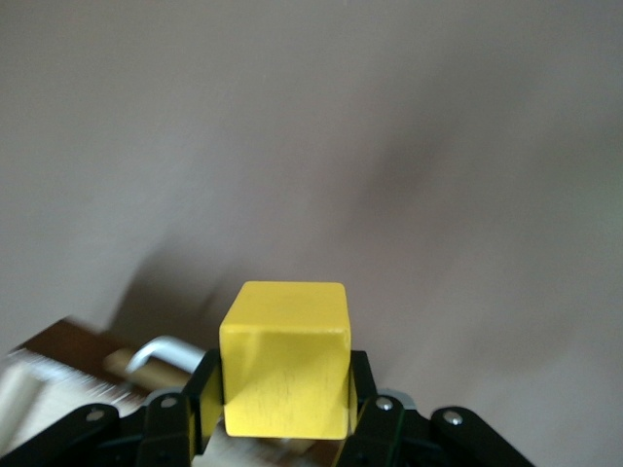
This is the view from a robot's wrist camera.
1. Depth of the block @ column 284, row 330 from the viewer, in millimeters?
About 138 mm.
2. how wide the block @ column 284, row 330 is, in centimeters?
About 4.8 cm.
